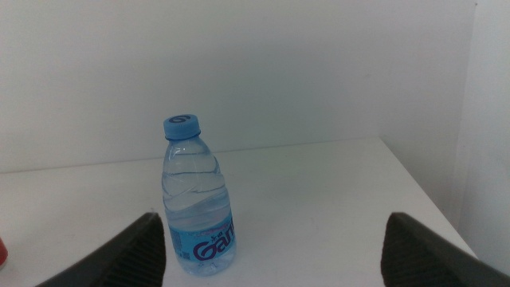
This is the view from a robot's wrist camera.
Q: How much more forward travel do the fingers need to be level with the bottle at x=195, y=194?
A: 8.1 in
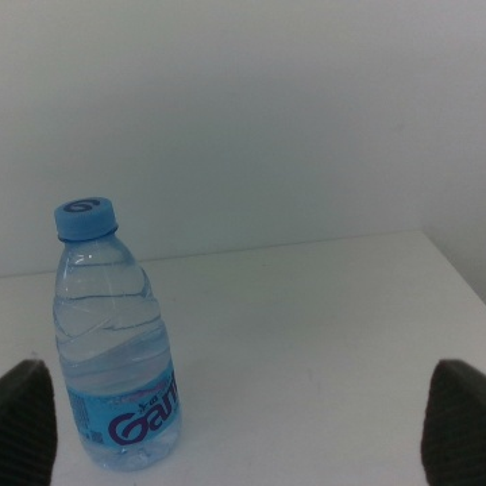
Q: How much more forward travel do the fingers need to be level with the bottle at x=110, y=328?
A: 8.0 in
